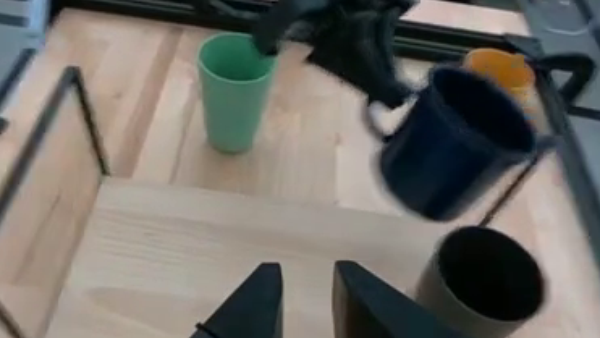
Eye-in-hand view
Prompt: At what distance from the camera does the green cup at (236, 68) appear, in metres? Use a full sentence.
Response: The green cup at (236, 68) appears at a camera distance of 0.602 metres.

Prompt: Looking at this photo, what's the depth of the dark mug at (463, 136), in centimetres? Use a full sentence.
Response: The dark mug at (463, 136) has a depth from the camera of 35.8 centimetres.

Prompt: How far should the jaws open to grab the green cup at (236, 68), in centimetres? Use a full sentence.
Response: A gripper closing on the green cup at (236, 68) needs an opening of about 7.1 centimetres.

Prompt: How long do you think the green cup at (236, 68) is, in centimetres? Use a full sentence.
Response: Physically, the green cup at (236, 68) is about 13.3 centimetres in length.

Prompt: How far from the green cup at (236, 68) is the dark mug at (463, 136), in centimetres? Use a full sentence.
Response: Measured in 3D, the distance from the dark mug at (463, 136) to the green cup at (236, 68) is 31.2 centimetres.

